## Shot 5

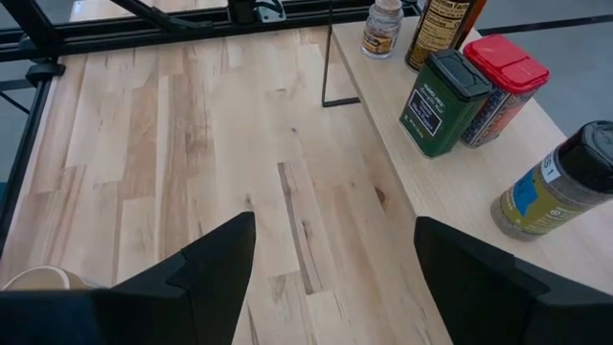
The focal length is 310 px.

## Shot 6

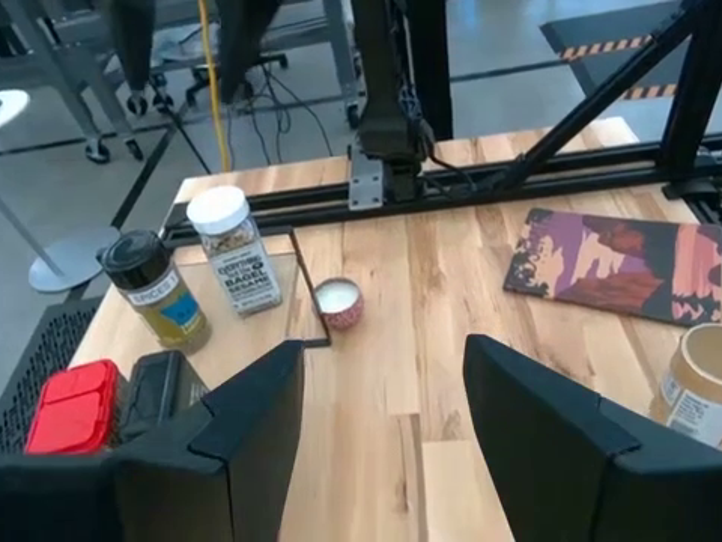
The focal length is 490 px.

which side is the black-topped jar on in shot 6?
Left.
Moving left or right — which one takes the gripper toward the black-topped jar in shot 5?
Right.
